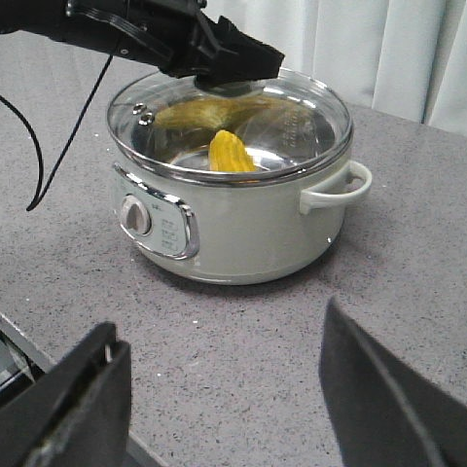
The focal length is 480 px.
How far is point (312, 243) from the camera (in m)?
0.453
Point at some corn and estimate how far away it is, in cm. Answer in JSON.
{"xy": [228, 156], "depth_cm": 50.9}
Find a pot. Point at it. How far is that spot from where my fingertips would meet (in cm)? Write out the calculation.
Where the fingertips would meet: at (225, 353), depth ≈ 11.7 cm
Pot: at (219, 228), depth ≈ 41.2 cm
Ahead = object depth - fingertip depth = 41.2 - 11.7 = 29.5 cm
Right of the fingertips ≈ 0.3 cm
Down from the fingertips ≈ -2.7 cm
Straight-line distance = √(ahead² + right² + down²) = √(29.5² + 0.3² + (-2.7)²) = 29.6 cm
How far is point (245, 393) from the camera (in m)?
0.390
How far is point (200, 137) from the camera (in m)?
0.569
